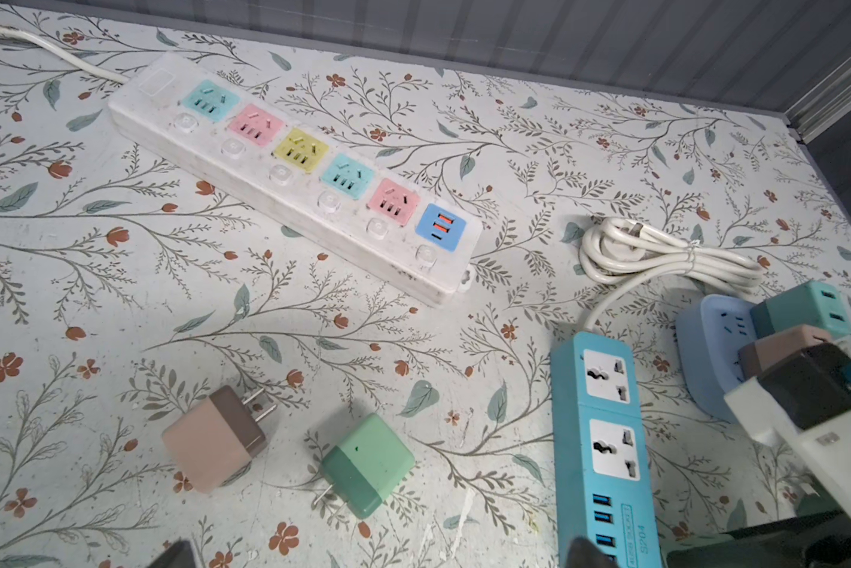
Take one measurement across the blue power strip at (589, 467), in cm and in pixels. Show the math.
True size ≈ 6.0 cm
Opposite edges: (555, 472), (647, 460)
Size in pixels = sqrt((647 - 555)^2 + (472 - 460)^2) = 93 px
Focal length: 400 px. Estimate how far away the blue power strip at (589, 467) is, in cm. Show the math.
Depth = focal length * true size / size in pixels = 400 * 6.0 / 93 = 25.8 cm
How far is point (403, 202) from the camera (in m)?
0.32
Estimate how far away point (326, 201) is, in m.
0.30
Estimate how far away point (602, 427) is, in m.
0.28
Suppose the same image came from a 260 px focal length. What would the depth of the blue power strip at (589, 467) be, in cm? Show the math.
Depth = focal length * true size / size in pixels = 260 * 6.0 / 93 = 16.8 cm
